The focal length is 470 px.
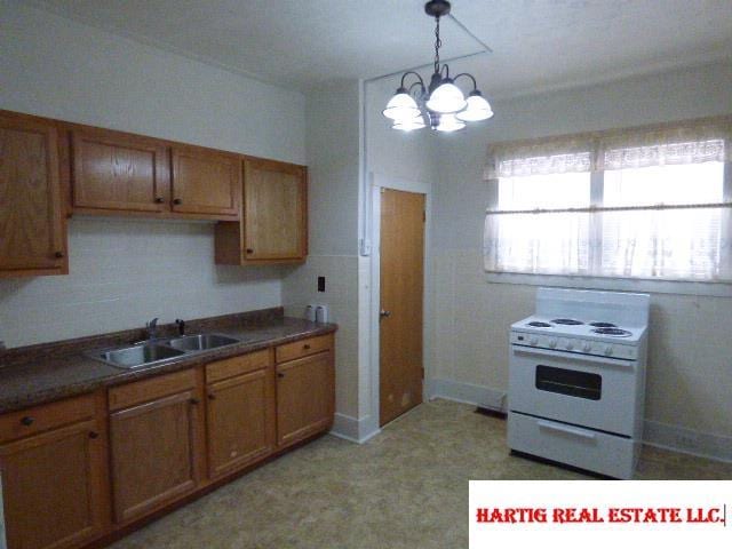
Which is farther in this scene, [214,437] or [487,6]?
[214,437]

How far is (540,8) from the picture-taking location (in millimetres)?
2312

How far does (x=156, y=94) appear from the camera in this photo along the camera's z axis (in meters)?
2.82

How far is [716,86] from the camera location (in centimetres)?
305

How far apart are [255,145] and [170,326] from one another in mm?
1395

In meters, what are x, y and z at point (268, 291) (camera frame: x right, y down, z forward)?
(-0.78, 0.13, 3.72)

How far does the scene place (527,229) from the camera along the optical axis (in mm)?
3775

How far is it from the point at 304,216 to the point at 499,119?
71.9 inches

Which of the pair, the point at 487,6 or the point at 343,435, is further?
the point at 343,435

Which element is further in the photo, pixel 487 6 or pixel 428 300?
pixel 428 300

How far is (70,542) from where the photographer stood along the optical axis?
212 centimetres

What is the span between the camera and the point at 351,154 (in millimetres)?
3377

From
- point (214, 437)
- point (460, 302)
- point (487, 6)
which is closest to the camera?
point (487, 6)

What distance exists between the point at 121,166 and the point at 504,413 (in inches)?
133

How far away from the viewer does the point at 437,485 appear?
2.88 metres

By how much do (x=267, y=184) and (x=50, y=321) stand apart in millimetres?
1547

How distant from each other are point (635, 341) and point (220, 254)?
2.71 metres

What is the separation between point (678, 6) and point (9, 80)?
327 cm

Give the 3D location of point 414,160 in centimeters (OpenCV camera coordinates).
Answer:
(41, -96, 395)

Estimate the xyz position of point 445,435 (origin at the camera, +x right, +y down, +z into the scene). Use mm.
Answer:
(609, 1232, 3588)

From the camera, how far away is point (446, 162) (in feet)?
13.8

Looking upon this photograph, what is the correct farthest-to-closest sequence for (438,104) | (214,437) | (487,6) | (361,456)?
(361,456) > (214,437) > (487,6) > (438,104)

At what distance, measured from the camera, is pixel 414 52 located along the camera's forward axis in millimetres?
2836
